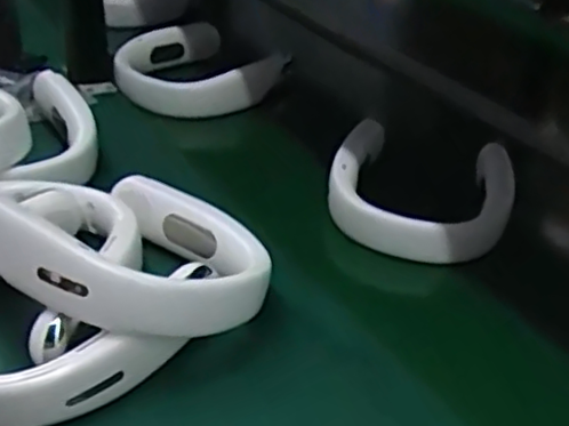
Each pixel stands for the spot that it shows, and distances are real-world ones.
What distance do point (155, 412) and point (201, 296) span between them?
8.7 cm

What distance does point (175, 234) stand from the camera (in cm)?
63.9

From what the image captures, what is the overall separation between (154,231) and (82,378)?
0.191 metres

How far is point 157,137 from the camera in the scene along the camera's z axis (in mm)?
936

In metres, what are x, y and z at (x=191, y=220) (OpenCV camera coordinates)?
(-0.078, 0.007, 0.628)

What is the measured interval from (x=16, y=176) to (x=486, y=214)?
16.95 inches

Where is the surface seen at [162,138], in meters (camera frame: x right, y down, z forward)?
(-0.151, -0.092, 0.939)

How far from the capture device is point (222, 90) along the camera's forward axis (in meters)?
0.942

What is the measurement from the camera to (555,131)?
152.3cm

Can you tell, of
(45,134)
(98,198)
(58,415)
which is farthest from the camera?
(45,134)

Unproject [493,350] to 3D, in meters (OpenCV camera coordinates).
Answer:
(0.201, 0.132, 0.697)

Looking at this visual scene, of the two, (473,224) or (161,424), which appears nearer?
(161,424)

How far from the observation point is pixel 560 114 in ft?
4.835

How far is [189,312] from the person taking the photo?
0.498 m

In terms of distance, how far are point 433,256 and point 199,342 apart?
0.868 ft

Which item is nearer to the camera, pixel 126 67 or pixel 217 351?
pixel 217 351

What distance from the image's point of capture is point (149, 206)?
65.4cm

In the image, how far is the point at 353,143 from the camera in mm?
788

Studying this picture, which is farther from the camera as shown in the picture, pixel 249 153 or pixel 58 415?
pixel 249 153

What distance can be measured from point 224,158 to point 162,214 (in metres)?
0.351

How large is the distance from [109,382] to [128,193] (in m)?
0.217

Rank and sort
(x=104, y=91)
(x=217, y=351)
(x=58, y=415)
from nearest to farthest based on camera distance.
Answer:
(x=58, y=415) < (x=217, y=351) < (x=104, y=91)

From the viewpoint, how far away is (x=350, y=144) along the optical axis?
0.781 m
